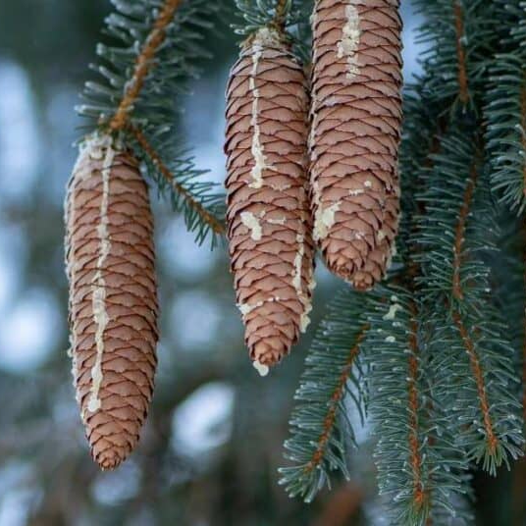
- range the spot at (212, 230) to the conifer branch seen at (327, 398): 9 centimeters.
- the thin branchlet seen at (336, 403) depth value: 60 centimeters.
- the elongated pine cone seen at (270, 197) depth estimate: 56 centimeters.
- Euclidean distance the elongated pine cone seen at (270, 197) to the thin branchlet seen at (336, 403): 10 centimeters.
